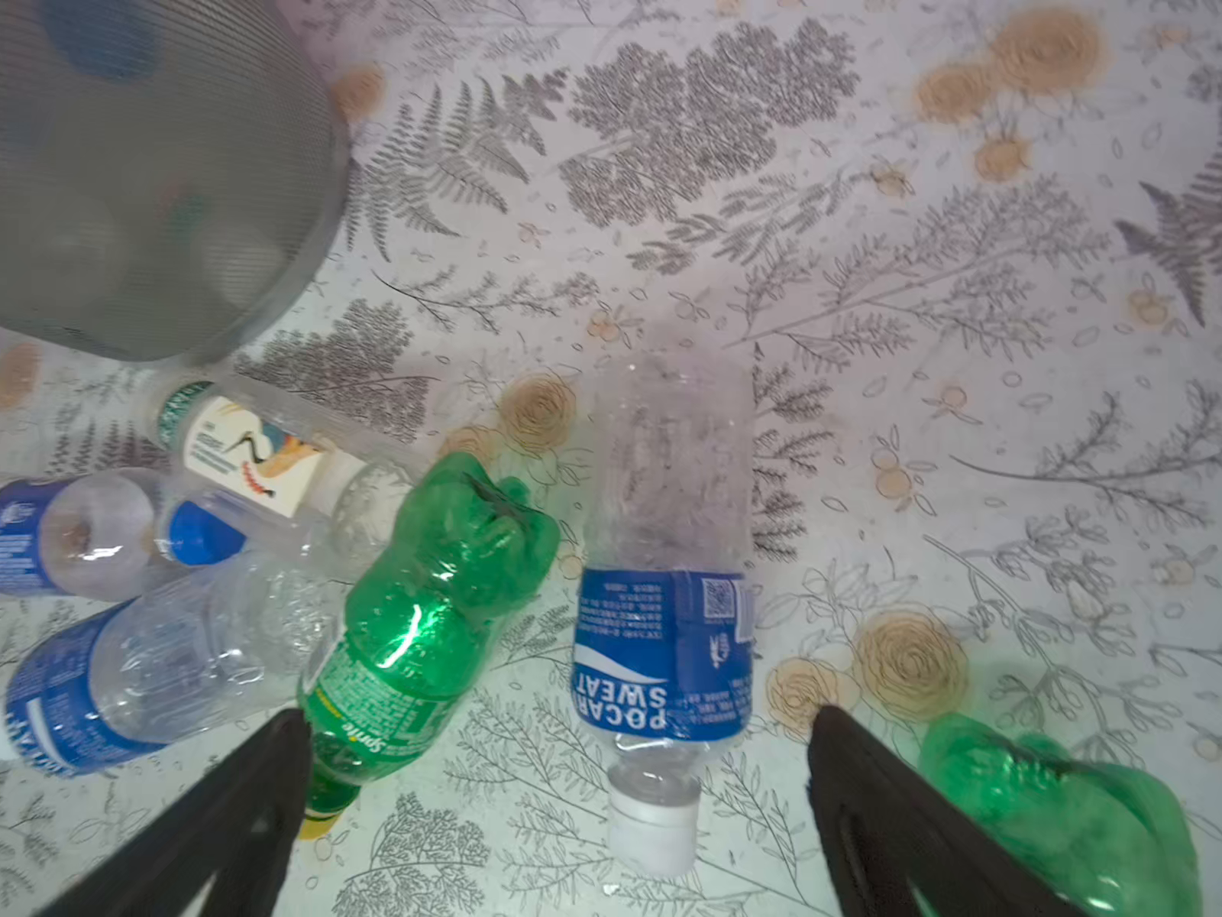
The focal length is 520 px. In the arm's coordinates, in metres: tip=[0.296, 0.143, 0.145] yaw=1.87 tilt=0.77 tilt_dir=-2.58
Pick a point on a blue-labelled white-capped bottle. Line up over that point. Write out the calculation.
Blue-labelled white-capped bottle: pixel (662, 635)
Spot straight below the gripper: (609, 680)
Gap right in the image ≈ 0.017 m
Gap up in the image ≈ 0.014 m
Image right, in the arm's axes = (cos(yaw), sin(yaw)) = (cos(1.87), sin(1.87)) = (-0.295, 0.956)
Image up, in the arm's axes = (-sin(yaw), cos(yaw)) = (-0.956, -0.295)
Move = gap right × image right + gap up × image up = 0.017 × (-0.295, 0.956) + 0.014 × (-0.956, -0.295) = (-0.018, 0.012) m
New position = tip + move = (0.296, 0.143) + (-0.018, 0.012) = (0.278, 0.155) m
Length of the move = √((-0.018)² + 0.012²) = 0.022 m
Lined up already (within 0.02 m)? 0.022 ≥ 0.02, so no
